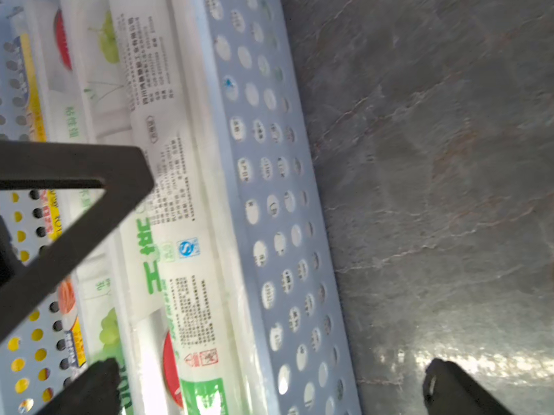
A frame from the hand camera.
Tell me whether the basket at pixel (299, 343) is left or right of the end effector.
right
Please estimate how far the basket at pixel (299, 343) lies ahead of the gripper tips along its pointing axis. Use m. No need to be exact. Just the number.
0.04
